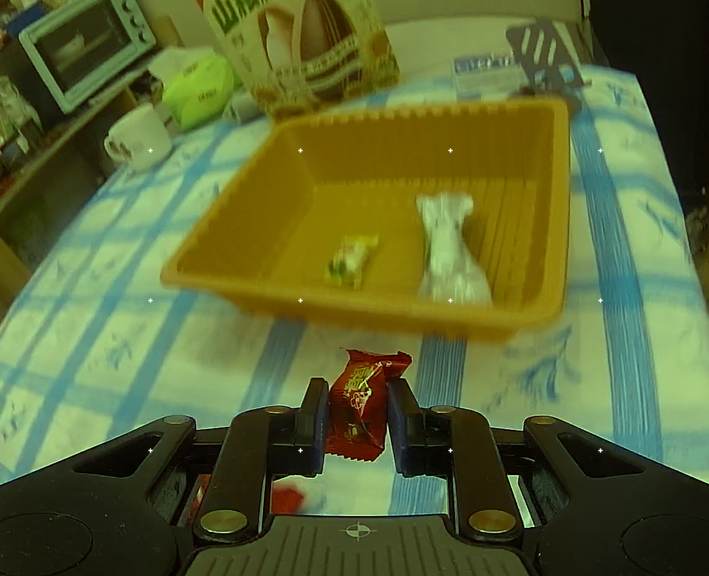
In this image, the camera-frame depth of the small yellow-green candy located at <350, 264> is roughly 34.2 centimetres.
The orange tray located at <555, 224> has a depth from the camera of 23.3 centimetres.
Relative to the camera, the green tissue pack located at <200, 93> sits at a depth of 67.2 centimetres.
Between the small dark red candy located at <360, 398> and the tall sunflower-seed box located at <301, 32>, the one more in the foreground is the small dark red candy.
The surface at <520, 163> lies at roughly 34.7 centimetres from the camera.
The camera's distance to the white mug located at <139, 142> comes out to 61.9 centimetres.
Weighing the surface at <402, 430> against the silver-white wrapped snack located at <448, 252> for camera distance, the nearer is the surface at <402, 430>.
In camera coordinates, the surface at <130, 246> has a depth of 50.7 centimetres.
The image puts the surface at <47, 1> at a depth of 91.2 centimetres.
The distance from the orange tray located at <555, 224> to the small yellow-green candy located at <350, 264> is 15.8 centimetres.
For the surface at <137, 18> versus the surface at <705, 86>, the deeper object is the surface at <137, 18>.
